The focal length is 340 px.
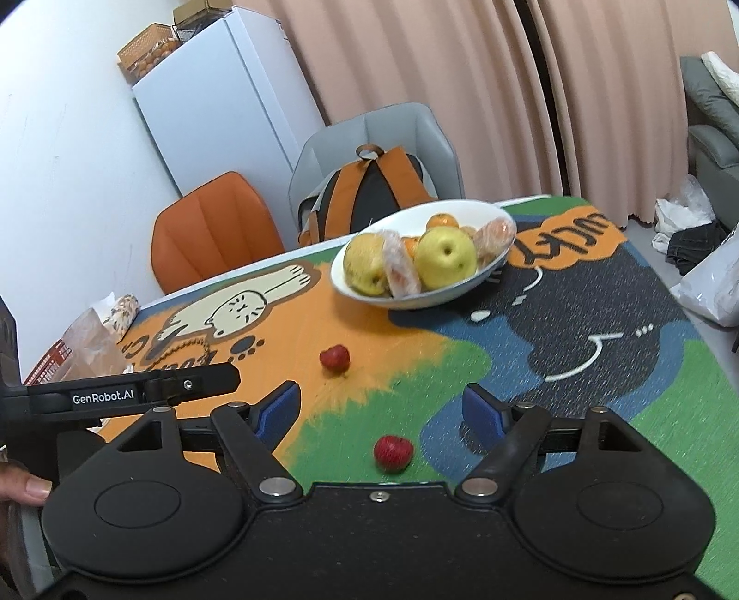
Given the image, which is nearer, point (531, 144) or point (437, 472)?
point (437, 472)

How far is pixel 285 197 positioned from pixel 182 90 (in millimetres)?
580

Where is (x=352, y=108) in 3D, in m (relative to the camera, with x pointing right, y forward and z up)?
(-0.115, 1.338, 0.866)

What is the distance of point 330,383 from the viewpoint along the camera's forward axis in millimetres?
294

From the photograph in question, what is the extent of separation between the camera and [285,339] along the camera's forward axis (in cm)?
37.2

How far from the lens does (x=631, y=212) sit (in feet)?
4.637

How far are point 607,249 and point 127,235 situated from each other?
1262 mm

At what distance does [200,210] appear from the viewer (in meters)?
1.073

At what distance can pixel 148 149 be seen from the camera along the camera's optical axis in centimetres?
101.1

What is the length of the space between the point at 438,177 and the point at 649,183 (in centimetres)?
138.3

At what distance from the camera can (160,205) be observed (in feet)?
3.519

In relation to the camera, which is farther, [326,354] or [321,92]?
[321,92]

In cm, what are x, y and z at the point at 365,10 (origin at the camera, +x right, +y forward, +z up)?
(-5.7, 104.5, 122.9)

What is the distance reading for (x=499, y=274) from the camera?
13.14 inches

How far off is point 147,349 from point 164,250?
68.2 cm

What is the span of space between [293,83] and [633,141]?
1542 millimetres

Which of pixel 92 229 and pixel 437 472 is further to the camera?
pixel 92 229

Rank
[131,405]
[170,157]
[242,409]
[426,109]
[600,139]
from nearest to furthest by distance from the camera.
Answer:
[242,409] < [131,405] < [426,109] < [170,157] < [600,139]

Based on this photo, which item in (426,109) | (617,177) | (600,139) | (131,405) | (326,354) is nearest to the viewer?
(131,405)

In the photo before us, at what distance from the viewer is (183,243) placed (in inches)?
41.78

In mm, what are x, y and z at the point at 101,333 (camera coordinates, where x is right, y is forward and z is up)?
(-418, 395, -43)

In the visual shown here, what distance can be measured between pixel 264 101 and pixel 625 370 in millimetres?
1161

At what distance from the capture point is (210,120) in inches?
38.15
